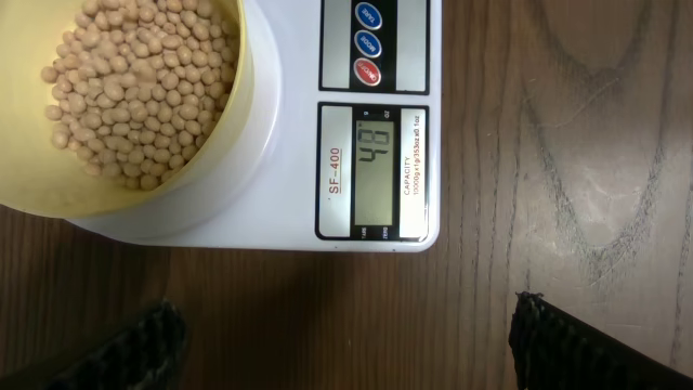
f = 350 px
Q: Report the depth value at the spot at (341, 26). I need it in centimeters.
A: About 17.9 centimeters.
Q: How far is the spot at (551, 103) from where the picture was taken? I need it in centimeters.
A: About 18.9 centimeters.
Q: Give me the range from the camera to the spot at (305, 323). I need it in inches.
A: About 7.5 inches.
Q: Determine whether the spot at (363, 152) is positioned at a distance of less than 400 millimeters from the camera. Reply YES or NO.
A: YES.
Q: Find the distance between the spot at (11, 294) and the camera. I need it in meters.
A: About 0.205 meters.
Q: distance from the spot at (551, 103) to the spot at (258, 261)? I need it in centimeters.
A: About 18.1 centimeters.
